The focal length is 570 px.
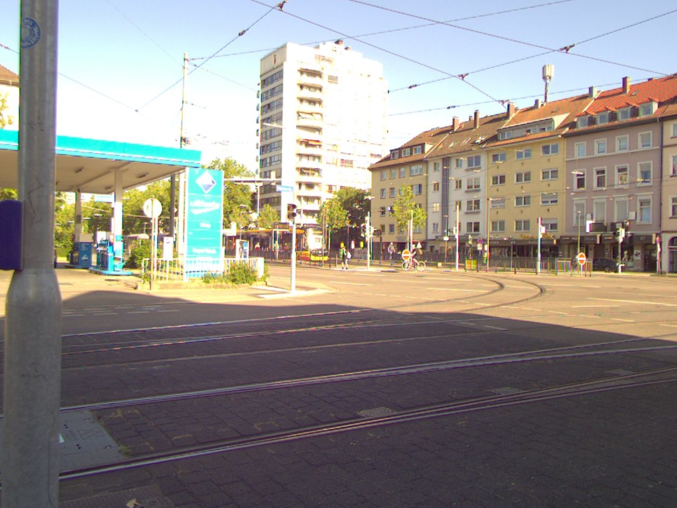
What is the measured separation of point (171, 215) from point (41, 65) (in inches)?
1302

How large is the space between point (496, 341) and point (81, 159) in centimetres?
2064

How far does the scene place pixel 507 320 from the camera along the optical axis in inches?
433

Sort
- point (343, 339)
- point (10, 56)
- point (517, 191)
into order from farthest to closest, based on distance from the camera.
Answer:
point (517, 191) → point (343, 339) → point (10, 56)

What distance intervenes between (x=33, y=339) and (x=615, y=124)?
211 ft

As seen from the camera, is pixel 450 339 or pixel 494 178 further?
pixel 494 178

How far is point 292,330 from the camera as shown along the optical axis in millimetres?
9039

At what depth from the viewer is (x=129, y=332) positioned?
8253mm

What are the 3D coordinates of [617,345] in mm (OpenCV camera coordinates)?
(3906, 1246, 8500)

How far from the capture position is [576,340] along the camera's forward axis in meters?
8.79

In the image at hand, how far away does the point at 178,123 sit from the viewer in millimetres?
31482

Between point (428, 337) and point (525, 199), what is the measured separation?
214ft

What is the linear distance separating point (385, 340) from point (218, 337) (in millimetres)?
2413

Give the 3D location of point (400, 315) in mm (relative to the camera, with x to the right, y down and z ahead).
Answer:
(1184, 1143, 11316)

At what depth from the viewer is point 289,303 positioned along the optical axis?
535 inches

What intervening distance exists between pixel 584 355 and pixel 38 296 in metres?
12.5

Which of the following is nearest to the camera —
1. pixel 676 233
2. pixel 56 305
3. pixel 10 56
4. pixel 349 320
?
pixel 10 56

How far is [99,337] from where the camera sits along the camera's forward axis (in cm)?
778

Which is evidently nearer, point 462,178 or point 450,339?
point 450,339

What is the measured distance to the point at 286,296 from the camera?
16.2 meters

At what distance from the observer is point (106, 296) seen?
14650 millimetres

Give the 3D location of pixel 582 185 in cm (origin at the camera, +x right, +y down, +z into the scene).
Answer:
(2604, -716, 6417)

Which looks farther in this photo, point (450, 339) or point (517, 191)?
point (517, 191)
